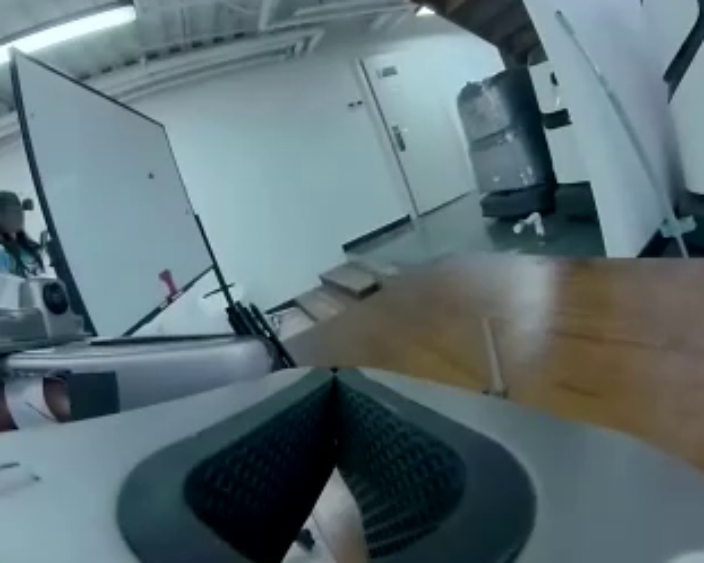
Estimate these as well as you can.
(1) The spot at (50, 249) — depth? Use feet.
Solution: Close to 2.2 feet.
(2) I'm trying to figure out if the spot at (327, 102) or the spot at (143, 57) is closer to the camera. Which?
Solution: I'd say the spot at (143, 57).
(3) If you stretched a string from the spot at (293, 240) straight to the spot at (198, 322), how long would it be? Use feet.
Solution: About 3.9 feet, straight-line.
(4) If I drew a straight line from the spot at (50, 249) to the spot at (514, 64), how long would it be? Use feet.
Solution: I'd say 11.7 feet.
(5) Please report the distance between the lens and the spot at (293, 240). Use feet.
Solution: That's 11.0 feet.
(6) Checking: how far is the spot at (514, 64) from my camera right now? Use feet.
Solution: Estimated at 8.6 feet.
